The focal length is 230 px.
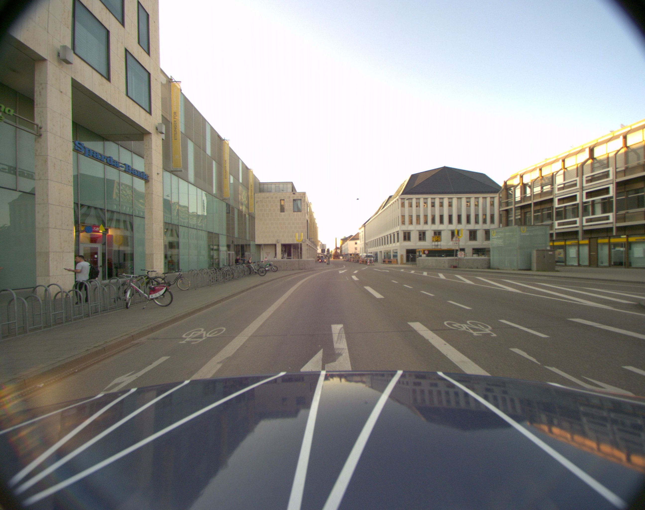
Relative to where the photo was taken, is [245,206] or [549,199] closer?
[549,199]

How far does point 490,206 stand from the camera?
141 feet

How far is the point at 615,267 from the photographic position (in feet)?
70.5

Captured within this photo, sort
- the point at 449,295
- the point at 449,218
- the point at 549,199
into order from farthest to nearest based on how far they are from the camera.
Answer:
1. the point at 449,218
2. the point at 549,199
3. the point at 449,295

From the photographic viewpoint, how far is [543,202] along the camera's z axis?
91.6 ft

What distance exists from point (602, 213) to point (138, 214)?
46.4 m

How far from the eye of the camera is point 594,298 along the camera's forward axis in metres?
7.52

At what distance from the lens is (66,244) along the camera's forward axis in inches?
360

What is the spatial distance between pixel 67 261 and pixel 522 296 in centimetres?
1725

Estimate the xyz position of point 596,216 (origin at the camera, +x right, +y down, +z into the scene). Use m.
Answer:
(26.39, -4.01, 21.88)

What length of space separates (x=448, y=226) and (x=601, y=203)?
63.3ft

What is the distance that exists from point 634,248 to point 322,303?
101 feet

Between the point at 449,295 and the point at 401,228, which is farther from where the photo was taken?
the point at 401,228

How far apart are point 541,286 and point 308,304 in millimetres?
10860

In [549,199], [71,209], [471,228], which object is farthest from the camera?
[471,228]

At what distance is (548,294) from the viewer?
8.23 m

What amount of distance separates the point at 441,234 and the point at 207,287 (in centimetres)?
4288

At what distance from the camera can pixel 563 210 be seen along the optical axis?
25.7 metres

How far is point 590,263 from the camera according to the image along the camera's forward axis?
23.4 meters

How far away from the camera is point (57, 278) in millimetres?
8821

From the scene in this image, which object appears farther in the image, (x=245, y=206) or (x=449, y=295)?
(x=245, y=206)

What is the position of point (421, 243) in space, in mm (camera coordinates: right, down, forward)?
(18805, -2645, 43432)

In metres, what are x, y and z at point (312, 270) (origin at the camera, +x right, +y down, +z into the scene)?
(-1.22, 1.46, 25.32)
